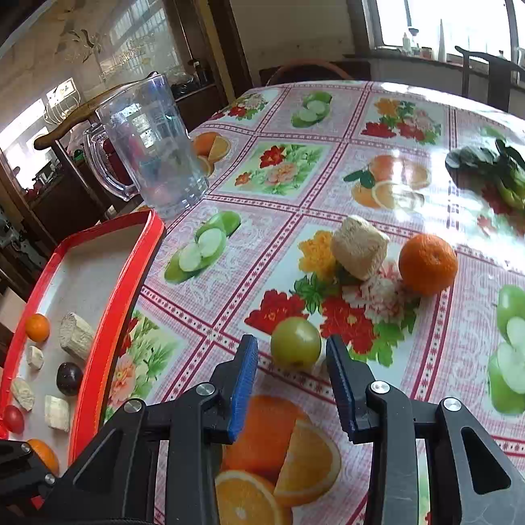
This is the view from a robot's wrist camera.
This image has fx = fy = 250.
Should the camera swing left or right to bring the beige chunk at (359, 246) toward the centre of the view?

right

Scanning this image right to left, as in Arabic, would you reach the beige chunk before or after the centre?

before

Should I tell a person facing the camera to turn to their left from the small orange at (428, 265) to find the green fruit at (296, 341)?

no

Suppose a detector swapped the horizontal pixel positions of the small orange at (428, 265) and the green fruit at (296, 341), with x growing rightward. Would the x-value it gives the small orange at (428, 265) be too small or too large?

too small

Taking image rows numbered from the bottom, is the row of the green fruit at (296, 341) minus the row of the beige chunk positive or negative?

negative

